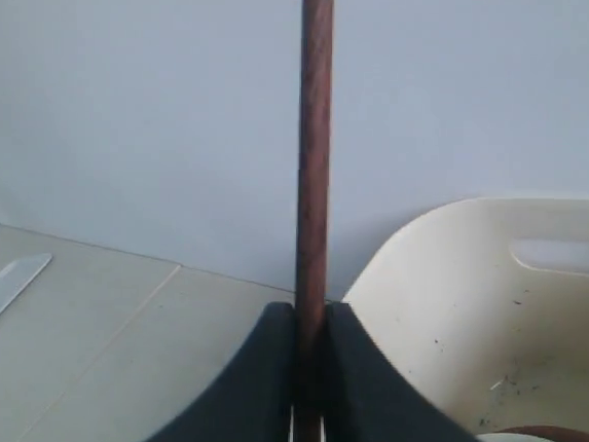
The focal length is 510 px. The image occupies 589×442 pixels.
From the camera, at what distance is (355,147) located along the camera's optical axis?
30.9cm

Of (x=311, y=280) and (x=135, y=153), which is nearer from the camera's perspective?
(x=311, y=280)

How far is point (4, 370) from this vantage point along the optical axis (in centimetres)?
72.0

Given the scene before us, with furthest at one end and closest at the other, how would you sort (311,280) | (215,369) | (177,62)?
(215,369) → (177,62) → (311,280)

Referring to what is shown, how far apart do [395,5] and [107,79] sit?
0.287 metres

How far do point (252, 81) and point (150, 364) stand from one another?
0.372m

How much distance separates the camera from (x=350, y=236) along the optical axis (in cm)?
38.4

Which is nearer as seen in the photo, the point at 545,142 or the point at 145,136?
the point at 545,142

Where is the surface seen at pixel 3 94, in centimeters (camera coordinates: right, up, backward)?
(-32.6, 14.3, -57.6)

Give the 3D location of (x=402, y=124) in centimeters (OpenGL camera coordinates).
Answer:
(5.9, 5.3, -27.4)

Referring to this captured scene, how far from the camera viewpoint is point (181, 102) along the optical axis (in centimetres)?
38.6

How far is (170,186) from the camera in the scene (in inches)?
20.06

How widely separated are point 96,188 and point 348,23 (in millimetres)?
473

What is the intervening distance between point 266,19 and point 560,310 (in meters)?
0.239

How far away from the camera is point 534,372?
0.339 metres

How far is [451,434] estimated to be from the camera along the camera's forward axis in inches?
2.72

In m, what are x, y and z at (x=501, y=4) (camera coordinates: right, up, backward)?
(0.082, 0.086, -0.198)

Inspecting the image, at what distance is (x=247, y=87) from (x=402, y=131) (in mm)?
111

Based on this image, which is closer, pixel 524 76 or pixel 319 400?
pixel 319 400

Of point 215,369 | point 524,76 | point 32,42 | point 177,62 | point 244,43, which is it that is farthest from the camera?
point 215,369

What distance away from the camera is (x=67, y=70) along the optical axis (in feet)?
1.490

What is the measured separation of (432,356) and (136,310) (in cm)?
44.6

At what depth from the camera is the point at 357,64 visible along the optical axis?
26.3 centimetres
